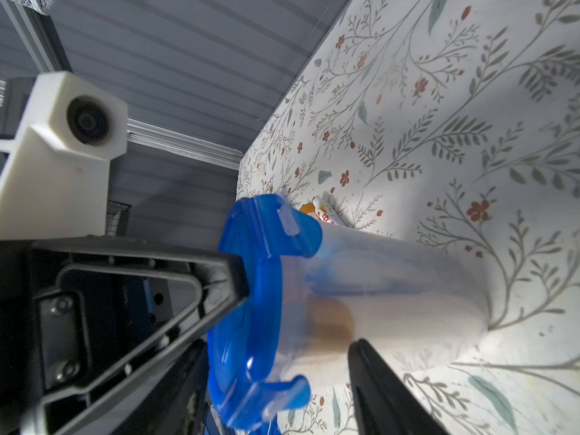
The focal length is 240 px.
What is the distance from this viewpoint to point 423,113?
0.207 meters

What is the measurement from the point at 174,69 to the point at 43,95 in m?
0.513

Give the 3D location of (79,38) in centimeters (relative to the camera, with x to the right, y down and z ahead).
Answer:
(-40.9, -32.4, 45.3)

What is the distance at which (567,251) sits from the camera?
123mm

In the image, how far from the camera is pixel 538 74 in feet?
0.470

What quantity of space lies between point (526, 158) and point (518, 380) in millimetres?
112

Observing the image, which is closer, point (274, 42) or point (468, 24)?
point (468, 24)

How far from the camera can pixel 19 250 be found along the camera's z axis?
7.6 cm

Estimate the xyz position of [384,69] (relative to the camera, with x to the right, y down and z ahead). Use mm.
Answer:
(98, -145, 257)

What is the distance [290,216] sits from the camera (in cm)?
9.7

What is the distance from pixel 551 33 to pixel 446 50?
0.066 m

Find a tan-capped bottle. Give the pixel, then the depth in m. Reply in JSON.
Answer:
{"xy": [329, 324], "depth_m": 0.090}

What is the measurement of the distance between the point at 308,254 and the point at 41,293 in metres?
0.089

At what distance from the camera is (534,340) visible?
0.423ft

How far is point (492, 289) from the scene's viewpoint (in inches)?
5.81

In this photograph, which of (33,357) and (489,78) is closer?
(33,357)

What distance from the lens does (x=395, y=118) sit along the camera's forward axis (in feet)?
0.765

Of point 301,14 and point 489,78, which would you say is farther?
point 301,14
